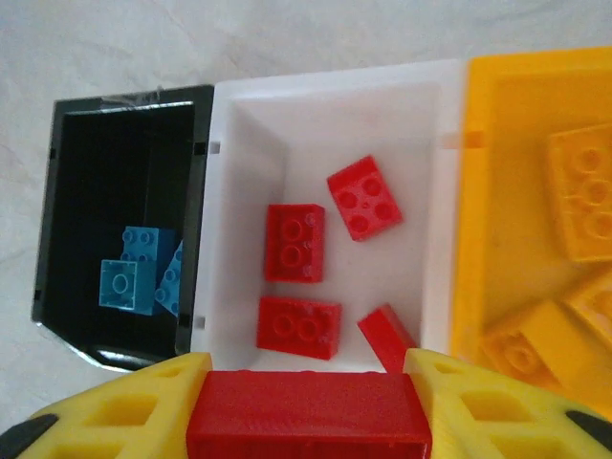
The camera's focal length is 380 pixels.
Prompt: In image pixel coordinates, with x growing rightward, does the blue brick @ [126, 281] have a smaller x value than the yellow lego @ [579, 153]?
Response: Yes

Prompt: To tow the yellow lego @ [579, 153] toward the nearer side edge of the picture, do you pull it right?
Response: Yes

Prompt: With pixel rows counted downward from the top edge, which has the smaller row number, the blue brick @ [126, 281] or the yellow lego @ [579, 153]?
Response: The yellow lego

